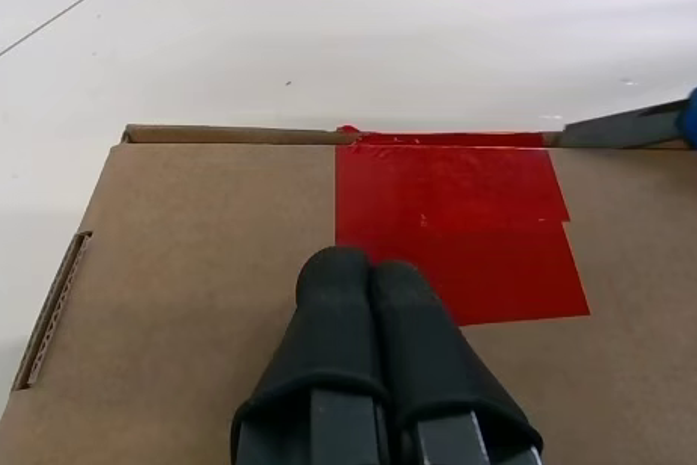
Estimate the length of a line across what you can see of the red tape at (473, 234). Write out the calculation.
Real size ≈ 4.8 cm
Opposite edges: (335, 231), (565, 236)
Apparent size = √((565 - 335)² + (236 - 231)²) = 230 px
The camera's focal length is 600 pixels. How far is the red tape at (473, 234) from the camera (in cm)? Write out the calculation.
Depth = focal length × real size / apparent size = 600 × 4.8 / 230 = 12.5 cm
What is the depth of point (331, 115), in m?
0.23
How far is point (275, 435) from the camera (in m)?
0.06
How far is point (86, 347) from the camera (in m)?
0.11
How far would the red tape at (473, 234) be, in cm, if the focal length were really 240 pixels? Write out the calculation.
Depth = focal length × real size / apparent size = 240 × 4.8 / 230 = 5.0 cm
